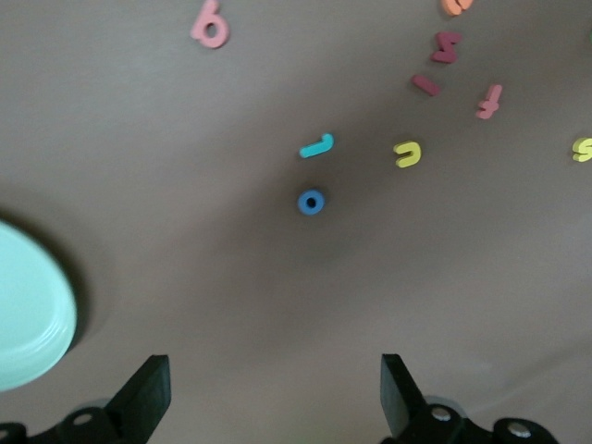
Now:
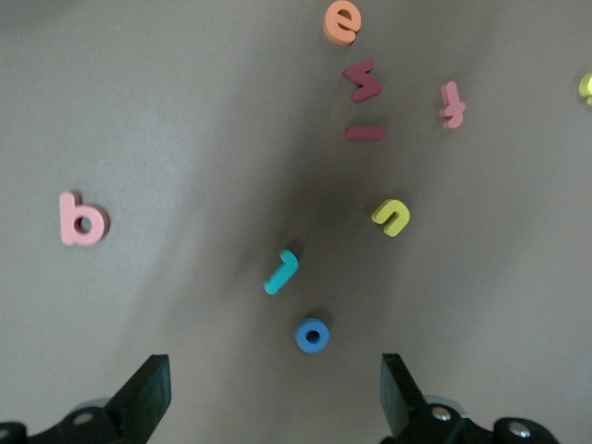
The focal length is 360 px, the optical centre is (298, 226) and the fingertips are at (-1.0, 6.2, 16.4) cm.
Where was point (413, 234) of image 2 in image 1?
[414, 174]
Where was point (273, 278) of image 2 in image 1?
[309, 147]
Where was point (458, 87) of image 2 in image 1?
[501, 91]
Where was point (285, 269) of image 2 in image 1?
[321, 145]
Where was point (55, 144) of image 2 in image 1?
out of view
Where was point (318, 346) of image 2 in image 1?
[312, 211]
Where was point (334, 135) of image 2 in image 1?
[405, 74]
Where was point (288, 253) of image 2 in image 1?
[328, 136]
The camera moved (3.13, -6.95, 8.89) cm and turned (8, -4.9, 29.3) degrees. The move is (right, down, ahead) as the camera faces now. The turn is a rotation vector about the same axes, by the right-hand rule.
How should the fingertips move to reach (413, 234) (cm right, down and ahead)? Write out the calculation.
Match in image 1: (414, 174)
Lens distortion: small
Corrected for the turn = (414, 174) rotated by (-8, 4.9, -29.3) degrees = (416, 164)
Disparity in y = 164 − 234 = -70 px
Pixels from centre = 164 − 226 = -62 px
Depth = (focal length × move down − pixels from centre × move ahead) ÷ disparity = (360 × (-6.95) − (-62) × 8.89) ÷ (-70) = (-2502 − (-551.18)) ÷ (-70) = -1950.82 ÷ (-70) = 27.9 cm
Right of the camera = (x − centre x) × depth ÷ focal length = (413 − 298) × 27.9 ÷ 360 = 8.9 cm
Down from the camera = (y − centre y) × depth ÷ focal length = (234 − 226) × 27.9 ÷ 360 = 0.6 cm
From the fingertips = (right, down, depth) − fingertips = (8.9, 0.6, 27.9) − (-1.0, 6.2, 16.4) = (9.9, -5.6, 11.5) cm
If I closed now, would that point be between the fingertips? no
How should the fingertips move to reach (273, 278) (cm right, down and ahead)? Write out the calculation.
Match in image 1: (309, 147)
Lens distortion: small
Corrected for the turn = (309, 147) rotated by (-8, 4.9, -29.3) degrees = (311, 193)
Disparity in y = 193 − 278 = -85 px
Pixels from centre = 193 − 226 = -33 px
Depth = (focal length × move down − pixels from centre × move ahead) ÷ disparity = (360 × (-6.95) − (-33) × 8.89) ÷ (-85) = (-2502 − (-293.37)) ÷ (-85) = -2208.63 ÷ (-85) = 26.0 cm
Right of the camera = (x − centre x) × depth ÷ focal length = (273 − 298) × 26.0 ÷ 360 = -1.8 cm
Down from the camera = (y − centre y) × depth ÷ focal length = (278 − 226) × 26.0 ÷ 360 = 3.8 cm
From the fingertips = (right, down, depth) − fingertips = (-1.8, 3.8, 26.0) − (-1.0, 6.2, 16.4) = (-0.8, -2.4, 9.6) cm
If I closed now, would that point be between the fingertips? no
